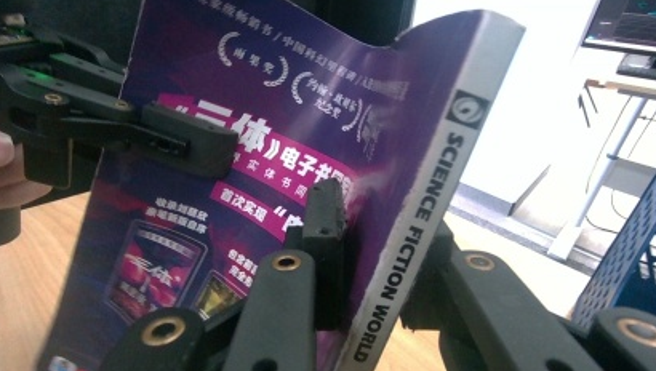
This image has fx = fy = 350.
If I'm looking through this camera, how far away is the surface at (636,176)? Report lengths in m. Answer in JSON. Answer: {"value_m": 1.43}
Which is closest to the camera between the surface at (653,258) and the surface at (495,168)? Answer in JSON. Answer: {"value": "surface at (653,258)"}
Nearer to camera: the surface at (437,96), or the surface at (375,26)? Answer in JSON. Answer: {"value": "surface at (437,96)"}
Please report how much more distance separates the camera from the surface at (546,106) than from the surface at (466,266). Report lengths in m. Answer in JSON. Answer: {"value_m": 2.32}
What's the distance between the surface at (495,168) and the surface at (653,258)? Report lengths in m. Answer in JSON. Answer: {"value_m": 1.86}
